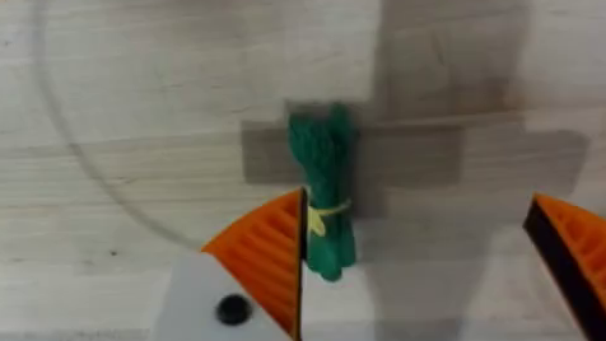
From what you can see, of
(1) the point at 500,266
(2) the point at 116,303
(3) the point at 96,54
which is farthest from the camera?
(2) the point at 116,303

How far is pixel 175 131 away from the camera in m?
0.272

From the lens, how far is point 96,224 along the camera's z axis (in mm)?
300

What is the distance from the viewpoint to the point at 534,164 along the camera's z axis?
0.262m

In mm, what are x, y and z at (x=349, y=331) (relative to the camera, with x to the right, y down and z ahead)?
(32, 111, 315)

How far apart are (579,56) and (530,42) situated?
2.7 centimetres

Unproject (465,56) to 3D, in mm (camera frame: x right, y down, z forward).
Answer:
(85, -59, 244)

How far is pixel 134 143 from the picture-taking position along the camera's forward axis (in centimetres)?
27.7

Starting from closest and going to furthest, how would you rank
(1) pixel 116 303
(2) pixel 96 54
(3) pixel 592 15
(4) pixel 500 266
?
(3) pixel 592 15 → (2) pixel 96 54 → (4) pixel 500 266 → (1) pixel 116 303

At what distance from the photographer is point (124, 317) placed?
0.327 metres

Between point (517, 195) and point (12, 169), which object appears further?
point (12, 169)

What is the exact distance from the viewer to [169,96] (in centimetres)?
26.5

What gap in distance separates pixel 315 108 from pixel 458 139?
8.2 centimetres

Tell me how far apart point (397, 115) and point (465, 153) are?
0.045 m

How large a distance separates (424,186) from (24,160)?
0.243 meters

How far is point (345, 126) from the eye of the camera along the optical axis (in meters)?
0.253

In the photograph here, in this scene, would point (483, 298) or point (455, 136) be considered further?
point (483, 298)

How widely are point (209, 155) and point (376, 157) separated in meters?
0.098

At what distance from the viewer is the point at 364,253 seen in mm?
291

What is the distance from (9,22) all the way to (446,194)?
0.261 metres

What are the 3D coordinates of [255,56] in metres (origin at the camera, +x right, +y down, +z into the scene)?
(-0.026, -0.061, 0.253)

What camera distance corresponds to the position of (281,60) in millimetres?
253

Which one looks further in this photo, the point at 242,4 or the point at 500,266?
the point at 500,266
